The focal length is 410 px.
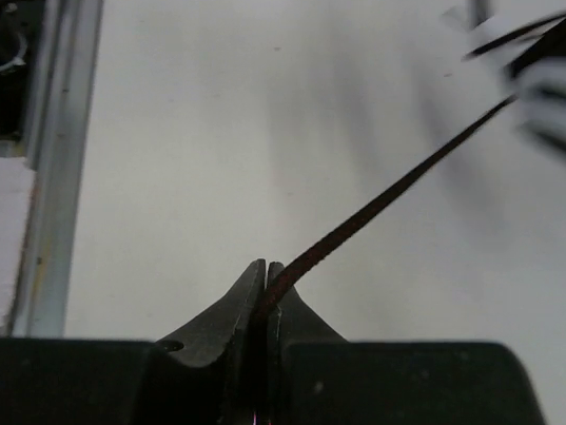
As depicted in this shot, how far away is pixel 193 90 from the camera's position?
18.58 inches

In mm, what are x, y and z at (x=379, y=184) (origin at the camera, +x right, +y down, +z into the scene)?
(106, -31, 451)

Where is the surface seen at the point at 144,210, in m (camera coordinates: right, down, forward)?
(-0.134, -0.002, 0.400)

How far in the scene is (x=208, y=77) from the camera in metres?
0.48

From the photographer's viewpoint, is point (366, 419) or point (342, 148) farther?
point (342, 148)

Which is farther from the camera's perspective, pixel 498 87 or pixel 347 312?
pixel 498 87

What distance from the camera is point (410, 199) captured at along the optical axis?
44.8cm

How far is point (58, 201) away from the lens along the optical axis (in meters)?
0.39

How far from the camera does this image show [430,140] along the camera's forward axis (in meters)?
0.49

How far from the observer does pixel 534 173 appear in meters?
0.49

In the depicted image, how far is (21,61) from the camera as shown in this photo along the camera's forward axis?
0.44 m

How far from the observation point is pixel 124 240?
384mm

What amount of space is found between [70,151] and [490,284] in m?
0.45

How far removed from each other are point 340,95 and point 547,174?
0.27 metres

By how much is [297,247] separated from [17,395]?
0.38 meters

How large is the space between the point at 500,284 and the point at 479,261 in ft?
0.10

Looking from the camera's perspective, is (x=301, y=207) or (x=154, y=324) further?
(x=301, y=207)
